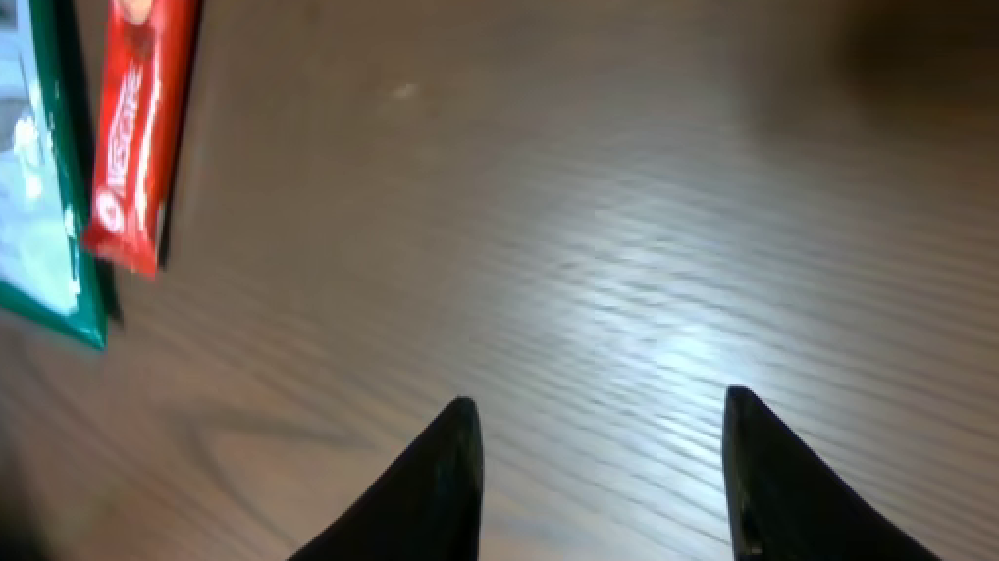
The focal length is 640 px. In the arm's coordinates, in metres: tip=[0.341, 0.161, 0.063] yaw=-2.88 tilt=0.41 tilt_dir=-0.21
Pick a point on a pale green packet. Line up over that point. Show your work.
Pale green packet: pixel (30, 265)
Going straight down, the gripper lands at: (697, 284)
Offset right in the picture ≈ -0.259 m
Offset up in the picture ≈ -0.023 m (measured parallel to the ground, though from here the point appears above the landing spot)
Picture right, in the arm's axes = (cos(yaw), sin(yaw)) = (cos(-2.88), sin(-2.88)) = (-0.966, -0.259)
Picture up, in the arm's axes = (-sin(yaw), cos(yaw)) = (0.259, -0.966)
Move = offset right × picture right + offset up × picture up = -0.259 × (-0.966, -0.259) + (-0.023) × (0.259, -0.966) = (0.244, 0.089) m
Goal = tip + move = (0.341, 0.161) + (0.244, 0.089) = (0.585, 0.250) m
Length of the move = √(0.244² + 0.089²) = 0.260 m
Already lined up (within 0.02 m)? 0.260 ≥ 0.02, so no
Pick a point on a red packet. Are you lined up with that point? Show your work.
Red packet: pixel (159, 61)
Going straight down, the gripper lands at: (697, 284)
Offset right in the picture ≈ -0.174 m
Offset up in the picture ≈ 0.055 m
Picture right, in the arm's axes = (cos(yaw), sin(yaw)) = (cos(-2.88), sin(-2.88)) = (-0.966, -0.259)
Picture up, in the arm's axes = (-sin(yaw), cos(yaw)) = (0.259, -0.966)
Move = offset right × picture right + offset up × picture up = -0.174 × (-0.966, -0.259) + 0.055 × (0.259, -0.966) = (0.182, -0.008) m
Goal = tip + move = (0.341, 0.161) + (0.182, -0.008) = (0.523, 0.153) m
Length of the move = √(0.182² + (-0.008)²) = 0.182 m
Lined up (within 0.02 m)? 0.182 ≥ 0.02, so no
